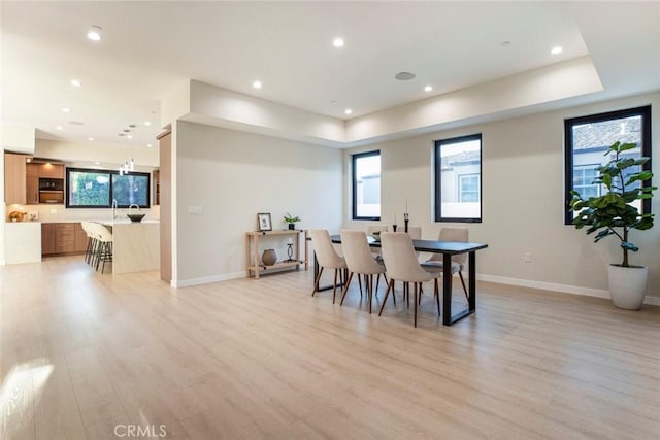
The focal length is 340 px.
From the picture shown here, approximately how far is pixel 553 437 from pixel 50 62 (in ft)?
19.5

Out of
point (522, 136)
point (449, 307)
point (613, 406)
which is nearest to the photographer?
point (613, 406)

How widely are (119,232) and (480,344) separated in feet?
20.1

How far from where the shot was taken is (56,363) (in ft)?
8.46

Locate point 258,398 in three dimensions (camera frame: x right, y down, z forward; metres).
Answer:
(-0.44, 1.10, 2.10)

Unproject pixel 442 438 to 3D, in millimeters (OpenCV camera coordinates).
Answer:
(571, 1106, 1723)

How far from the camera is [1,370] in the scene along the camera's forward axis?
246cm

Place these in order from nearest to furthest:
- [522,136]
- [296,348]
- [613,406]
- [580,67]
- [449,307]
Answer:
[613,406] → [296,348] → [449,307] → [580,67] → [522,136]

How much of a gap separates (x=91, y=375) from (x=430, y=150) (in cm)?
563

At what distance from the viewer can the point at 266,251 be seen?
5973 mm

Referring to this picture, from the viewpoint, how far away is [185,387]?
222 centimetres

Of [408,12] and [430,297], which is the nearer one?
[408,12]

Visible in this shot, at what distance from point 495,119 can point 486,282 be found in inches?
100

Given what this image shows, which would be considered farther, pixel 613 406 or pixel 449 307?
pixel 449 307

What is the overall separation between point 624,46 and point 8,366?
18.5 ft

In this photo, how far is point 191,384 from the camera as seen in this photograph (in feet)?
7.42

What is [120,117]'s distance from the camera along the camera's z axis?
6.51 meters

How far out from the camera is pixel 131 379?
7.63ft

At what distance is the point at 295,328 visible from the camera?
3.35 m

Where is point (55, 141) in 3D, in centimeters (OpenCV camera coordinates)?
(-676, -193, 838)

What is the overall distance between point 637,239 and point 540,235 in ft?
3.41

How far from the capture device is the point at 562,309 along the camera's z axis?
3.91m

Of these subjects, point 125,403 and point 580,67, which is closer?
point 125,403
